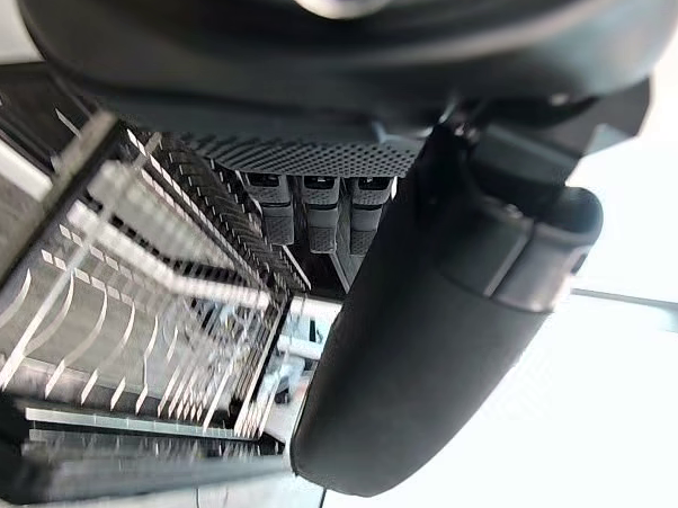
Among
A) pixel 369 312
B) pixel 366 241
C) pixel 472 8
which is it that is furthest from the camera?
pixel 366 241

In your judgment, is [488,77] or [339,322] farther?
[339,322]

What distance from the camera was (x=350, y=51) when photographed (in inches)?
1.66

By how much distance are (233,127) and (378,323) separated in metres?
0.041

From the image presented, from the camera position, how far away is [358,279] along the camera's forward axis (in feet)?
0.223

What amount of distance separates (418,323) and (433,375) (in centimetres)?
1.1

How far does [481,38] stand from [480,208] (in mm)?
20

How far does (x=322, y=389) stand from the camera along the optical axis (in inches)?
2.95

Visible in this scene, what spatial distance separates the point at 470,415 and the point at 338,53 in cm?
6.6

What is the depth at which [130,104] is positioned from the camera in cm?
5.3

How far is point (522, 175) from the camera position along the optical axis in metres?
0.047

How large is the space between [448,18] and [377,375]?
0.054 m

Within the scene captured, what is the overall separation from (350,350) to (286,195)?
9.1 centimetres

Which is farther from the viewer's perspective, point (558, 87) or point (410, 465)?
point (410, 465)

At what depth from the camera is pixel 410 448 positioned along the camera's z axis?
0.070 meters

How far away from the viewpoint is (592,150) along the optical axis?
1.78 inches

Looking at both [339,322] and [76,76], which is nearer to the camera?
[76,76]

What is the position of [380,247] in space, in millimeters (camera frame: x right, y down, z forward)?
(7, -1, 61)

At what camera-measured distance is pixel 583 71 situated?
0.042 meters

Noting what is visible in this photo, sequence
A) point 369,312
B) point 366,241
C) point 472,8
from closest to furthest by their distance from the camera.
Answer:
point 472,8
point 369,312
point 366,241

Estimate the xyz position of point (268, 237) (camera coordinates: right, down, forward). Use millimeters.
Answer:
(-35, -8, 168)

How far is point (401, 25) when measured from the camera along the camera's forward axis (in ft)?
0.130

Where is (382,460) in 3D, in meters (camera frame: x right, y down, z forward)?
(0.010, 0.046, 0.073)
